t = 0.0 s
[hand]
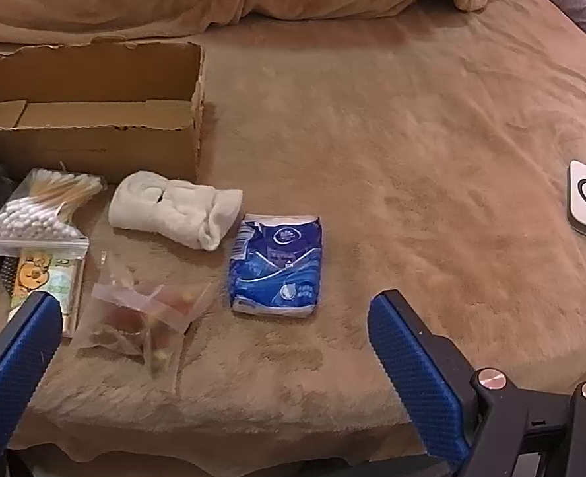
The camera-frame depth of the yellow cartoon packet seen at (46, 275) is 0.244 m.
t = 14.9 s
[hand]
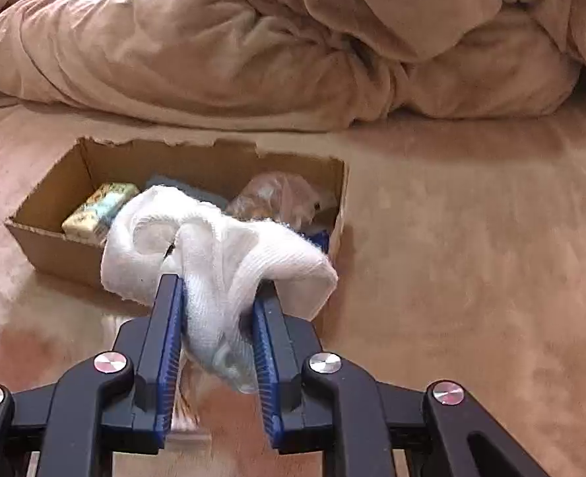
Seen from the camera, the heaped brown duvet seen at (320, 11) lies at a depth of 0.402 m.
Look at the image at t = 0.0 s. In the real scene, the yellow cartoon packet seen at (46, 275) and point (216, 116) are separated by 0.221 m, point to point.
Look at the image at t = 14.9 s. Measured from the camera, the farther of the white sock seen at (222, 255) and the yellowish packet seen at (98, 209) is the yellowish packet.
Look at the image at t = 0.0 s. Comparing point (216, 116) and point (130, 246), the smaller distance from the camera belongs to point (130, 246).
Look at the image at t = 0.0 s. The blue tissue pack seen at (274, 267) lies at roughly 0.270 m from the camera.
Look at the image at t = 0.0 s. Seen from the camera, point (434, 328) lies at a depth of 0.279 m.
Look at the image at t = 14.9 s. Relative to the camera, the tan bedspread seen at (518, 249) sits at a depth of 0.315 m.
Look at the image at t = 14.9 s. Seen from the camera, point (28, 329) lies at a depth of 0.275 m.
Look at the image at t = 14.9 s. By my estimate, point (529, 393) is 0.226 m from the camera.
